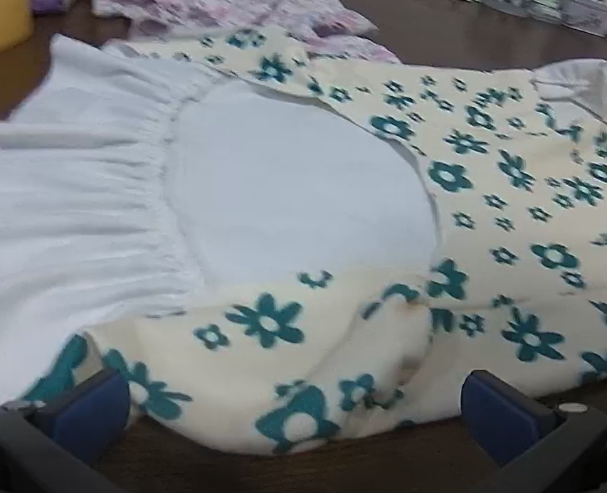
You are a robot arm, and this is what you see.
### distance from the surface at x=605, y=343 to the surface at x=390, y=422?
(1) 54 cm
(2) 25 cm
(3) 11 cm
3

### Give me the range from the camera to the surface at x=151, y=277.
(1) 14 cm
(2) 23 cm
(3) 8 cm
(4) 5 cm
2

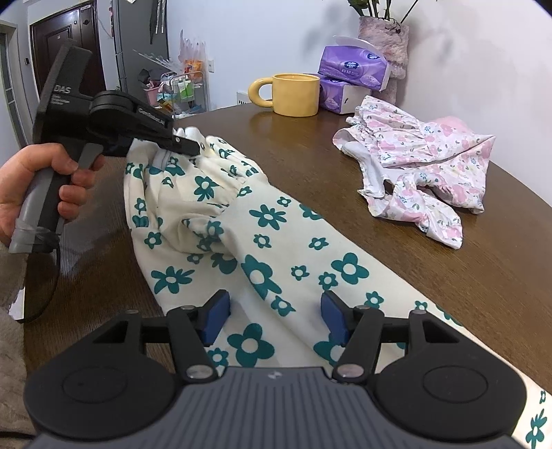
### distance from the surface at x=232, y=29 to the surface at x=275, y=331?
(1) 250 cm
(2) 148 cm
2

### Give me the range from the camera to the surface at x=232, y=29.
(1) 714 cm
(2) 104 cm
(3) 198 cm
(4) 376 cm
2

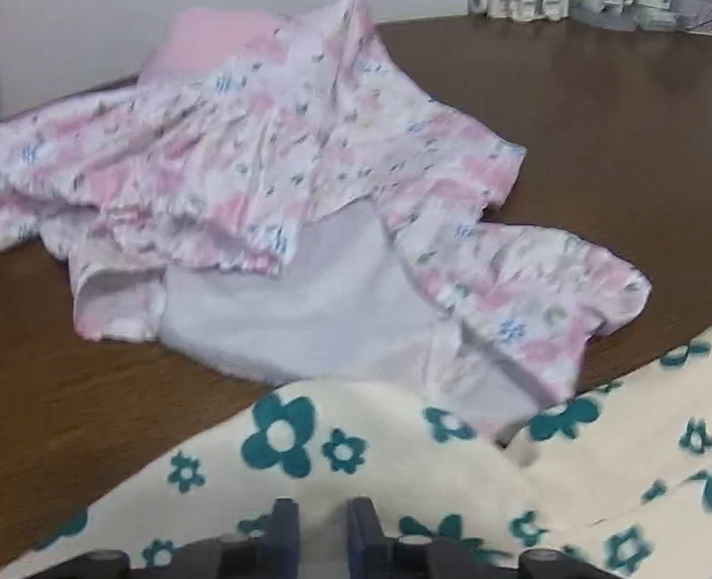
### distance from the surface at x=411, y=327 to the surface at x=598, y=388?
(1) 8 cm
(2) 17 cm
1

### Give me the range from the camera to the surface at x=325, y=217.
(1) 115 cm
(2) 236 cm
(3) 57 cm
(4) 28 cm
4

